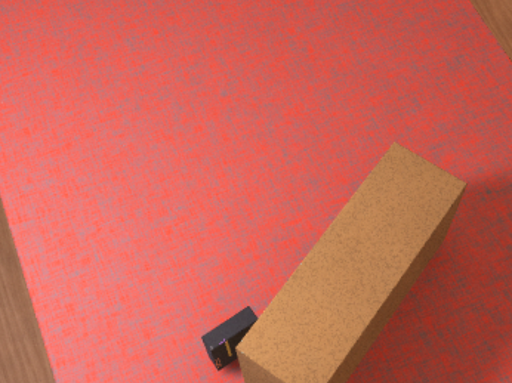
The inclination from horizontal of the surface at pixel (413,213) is 0 degrees.
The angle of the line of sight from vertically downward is 29 degrees.
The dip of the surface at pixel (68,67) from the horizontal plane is 0 degrees.
